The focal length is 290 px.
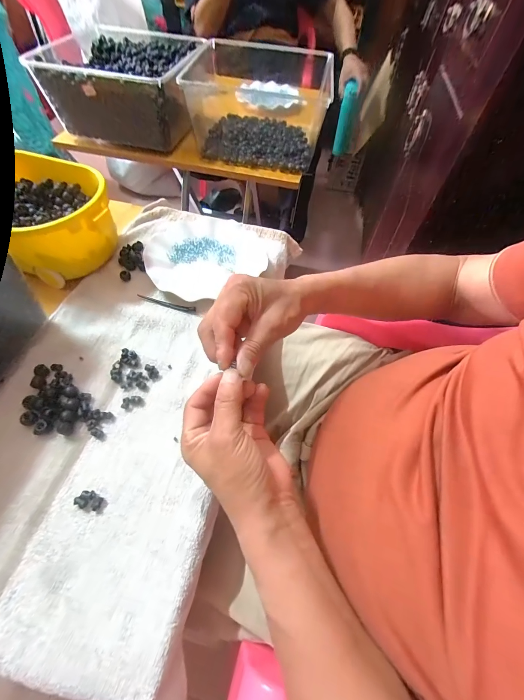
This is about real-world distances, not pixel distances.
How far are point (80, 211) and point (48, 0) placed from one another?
161.5 cm

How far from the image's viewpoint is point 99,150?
0.676 m

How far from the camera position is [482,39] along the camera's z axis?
46.3 centimetres

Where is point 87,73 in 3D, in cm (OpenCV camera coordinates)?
(-33.1, -52.3, 54.9)

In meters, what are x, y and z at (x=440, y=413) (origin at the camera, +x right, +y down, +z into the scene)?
(0.141, 0.050, 0.228)

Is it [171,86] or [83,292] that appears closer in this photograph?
[83,292]

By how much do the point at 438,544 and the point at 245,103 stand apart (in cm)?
103.4

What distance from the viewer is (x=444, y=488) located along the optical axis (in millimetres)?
203

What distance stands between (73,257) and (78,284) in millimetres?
42

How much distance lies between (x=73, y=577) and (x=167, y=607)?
89 mm

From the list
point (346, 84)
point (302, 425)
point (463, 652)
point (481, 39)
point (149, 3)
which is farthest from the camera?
point (149, 3)

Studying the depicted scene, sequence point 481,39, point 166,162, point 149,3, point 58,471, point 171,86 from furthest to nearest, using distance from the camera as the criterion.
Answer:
point 149,3, point 166,162, point 171,86, point 481,39, point 58,471

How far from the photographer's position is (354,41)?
1230mm

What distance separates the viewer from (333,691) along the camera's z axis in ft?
0.599

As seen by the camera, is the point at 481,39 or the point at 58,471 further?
the point at 481,39

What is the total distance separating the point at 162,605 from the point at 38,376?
0.281 meters

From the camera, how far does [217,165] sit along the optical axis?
2.167 feet

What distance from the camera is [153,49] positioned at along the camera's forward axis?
2.177 ft

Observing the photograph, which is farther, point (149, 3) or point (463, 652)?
point (149, 3)

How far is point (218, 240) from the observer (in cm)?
49.3

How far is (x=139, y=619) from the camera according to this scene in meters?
0.246

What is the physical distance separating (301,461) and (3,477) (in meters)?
0.327

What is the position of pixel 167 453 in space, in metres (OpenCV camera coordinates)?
(-0.104, 0.113, 0.318)
